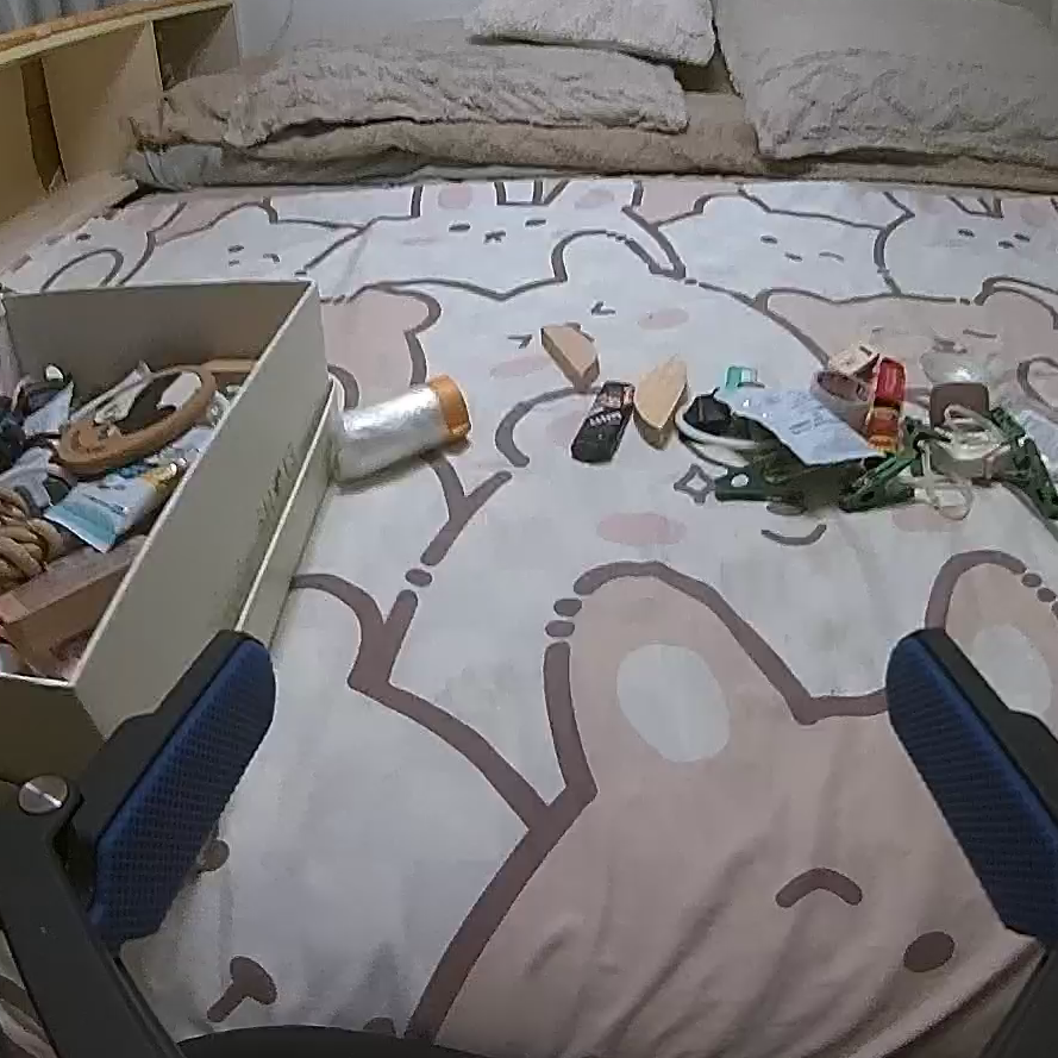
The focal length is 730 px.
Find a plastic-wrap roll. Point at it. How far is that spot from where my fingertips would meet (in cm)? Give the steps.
Where the fingertips would meet: at (572, 618), depth ≈ 13.1 cm
Plastic-wrap roll: at (426, 419), depth ≈ 44.3 cm
Forward = object depth − fingertip depth = 44.3 − 13.1 = 31.2 cm
Right of the fingertips ≈ -9.0 cm
Down from the fingertips ≈ -4.0 cm
Distance = √(forward² + right² + down²) = √(31.2² + (-9.0)² + (-4.0)²) = 32.7 cm
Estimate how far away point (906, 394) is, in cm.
50.5
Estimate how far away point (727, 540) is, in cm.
38.1
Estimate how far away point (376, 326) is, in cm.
61.7
